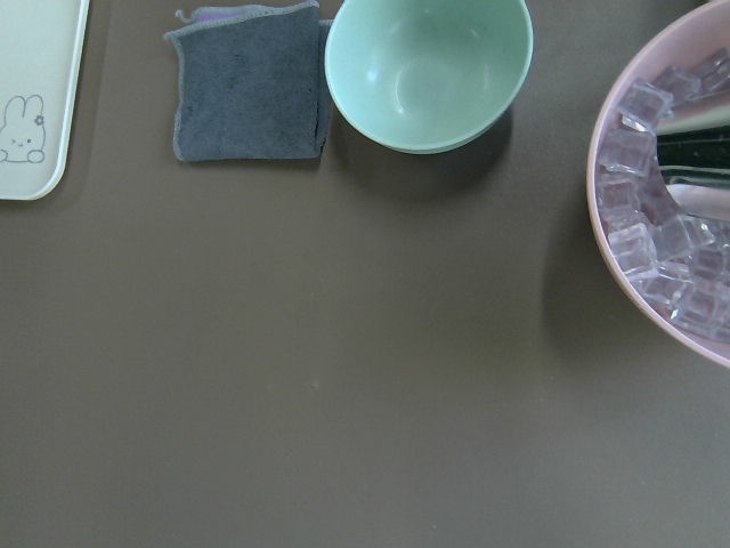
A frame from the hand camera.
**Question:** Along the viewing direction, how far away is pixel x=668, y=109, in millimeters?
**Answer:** About 294 millimeters from the camera.

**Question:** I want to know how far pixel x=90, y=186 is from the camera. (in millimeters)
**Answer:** Looks like 452 millimeters.

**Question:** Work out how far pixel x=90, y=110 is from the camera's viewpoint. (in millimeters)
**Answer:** Around 461 millimeters.

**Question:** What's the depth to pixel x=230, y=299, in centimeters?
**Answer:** Close to 41.1 centimeters.

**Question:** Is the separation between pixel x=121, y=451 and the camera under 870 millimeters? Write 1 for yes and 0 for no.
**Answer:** 1

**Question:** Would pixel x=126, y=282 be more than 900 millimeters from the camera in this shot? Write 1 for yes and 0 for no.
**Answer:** 0

